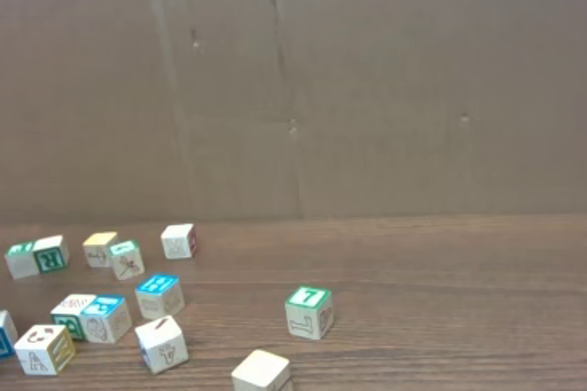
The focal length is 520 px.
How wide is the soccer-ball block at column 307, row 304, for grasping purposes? 1.5 inches.
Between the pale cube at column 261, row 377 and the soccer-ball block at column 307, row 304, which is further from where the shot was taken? The soccer-ball block.
